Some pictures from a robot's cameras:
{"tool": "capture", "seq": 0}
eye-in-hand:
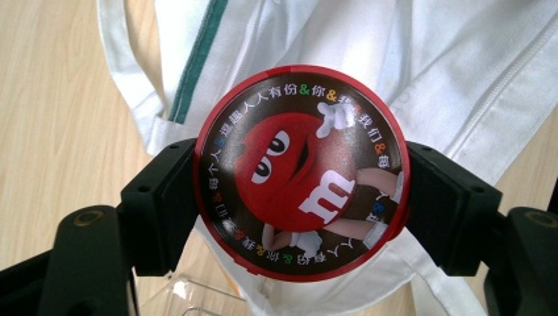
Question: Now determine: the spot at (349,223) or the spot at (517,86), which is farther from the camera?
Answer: spot at (517,86)

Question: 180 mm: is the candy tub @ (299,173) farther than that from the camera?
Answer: No.

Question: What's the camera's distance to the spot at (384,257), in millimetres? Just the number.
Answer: 197

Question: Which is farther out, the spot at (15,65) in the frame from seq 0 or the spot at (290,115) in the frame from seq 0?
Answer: spot at (15,65) in the frame from seq 0

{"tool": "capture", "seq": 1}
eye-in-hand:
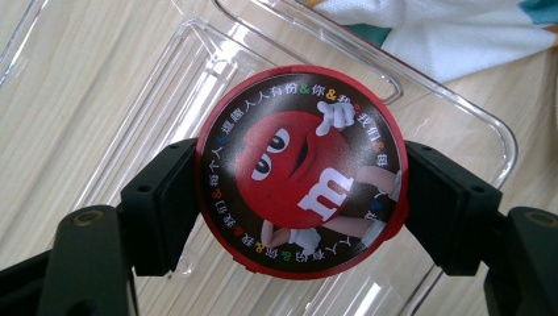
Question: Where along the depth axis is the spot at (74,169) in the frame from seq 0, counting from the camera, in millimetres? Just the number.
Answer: 281

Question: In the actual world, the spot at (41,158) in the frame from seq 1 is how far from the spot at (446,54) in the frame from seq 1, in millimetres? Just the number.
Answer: 243

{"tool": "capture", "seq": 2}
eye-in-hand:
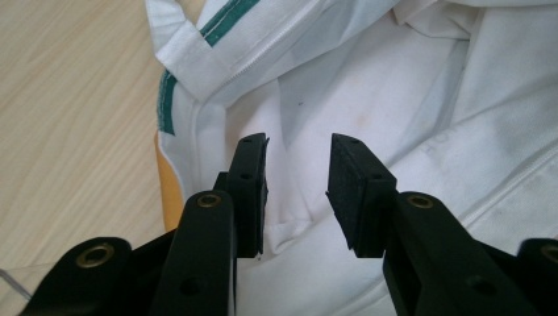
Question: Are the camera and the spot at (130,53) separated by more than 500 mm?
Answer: No.

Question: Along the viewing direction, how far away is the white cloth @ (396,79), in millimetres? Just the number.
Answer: 226

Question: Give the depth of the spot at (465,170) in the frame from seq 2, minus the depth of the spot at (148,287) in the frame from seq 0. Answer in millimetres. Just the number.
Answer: -87

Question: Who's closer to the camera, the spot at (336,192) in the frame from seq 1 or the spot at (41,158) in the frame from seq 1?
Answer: spot at (336,192) in the frame from seq 1

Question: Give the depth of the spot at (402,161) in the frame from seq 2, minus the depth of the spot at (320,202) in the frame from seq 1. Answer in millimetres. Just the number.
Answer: 119

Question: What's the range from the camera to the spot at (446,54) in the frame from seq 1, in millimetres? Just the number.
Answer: 144

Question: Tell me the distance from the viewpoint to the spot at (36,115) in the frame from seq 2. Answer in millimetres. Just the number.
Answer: 224

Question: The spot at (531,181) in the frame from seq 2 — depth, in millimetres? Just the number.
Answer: 167

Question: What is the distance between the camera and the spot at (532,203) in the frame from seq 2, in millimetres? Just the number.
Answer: 163

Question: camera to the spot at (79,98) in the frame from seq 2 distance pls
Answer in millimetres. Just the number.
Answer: 227

